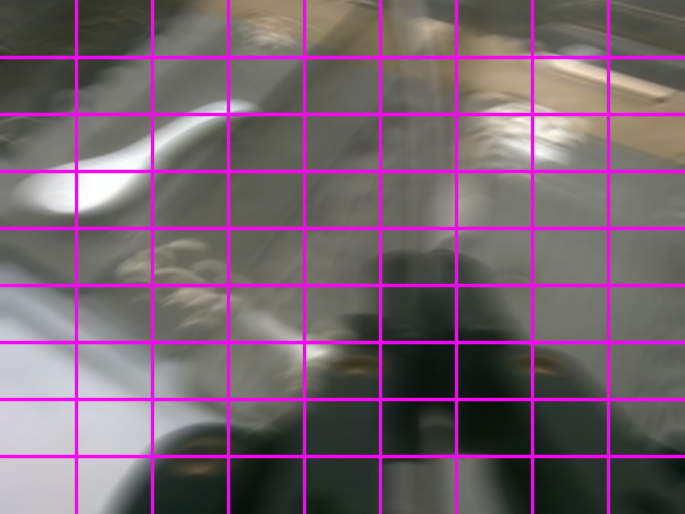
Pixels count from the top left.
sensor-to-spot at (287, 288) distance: 18.4cm.
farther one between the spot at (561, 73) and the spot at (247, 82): The spot at (247, 82).
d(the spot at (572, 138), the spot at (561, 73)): 4.0cm.
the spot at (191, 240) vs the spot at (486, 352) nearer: The spot at (486, 352).
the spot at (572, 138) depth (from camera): 28.1cm.
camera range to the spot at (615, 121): 27.0cm.
